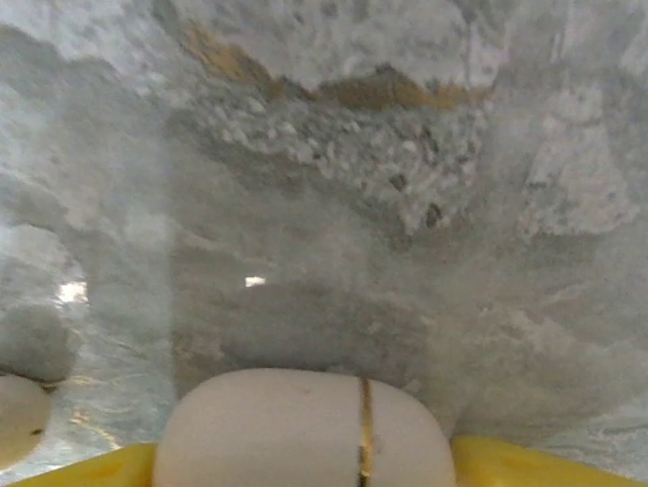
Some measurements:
In this photo, does the spot at pixel column 510, row 286 lie less than 4 cm from the point the shot was taken from? (yes/no)

no

Find the distance between the spot at pixel column 313, row 119 and the camera.

6.5 cm

Less than 4 cm from the camera: is that where the charging case @ column 278, row 470 is? (yes/no)

no

Depth reading at the spot at pixel column 18, row 387?

7.9 cm

Measure how far the charging case @ column 278, row 470 and the spot at pixel column 108, row 383 are from each other.

3.8 cm

How far off is the spot at pixel column 250, row 141 from whoever took this picture?

6.7 cm

Range to the spot at pixel column 108, row 383?

8.6 cm

the depth at the spot at pixel column 357, row 214?

7.1 cm

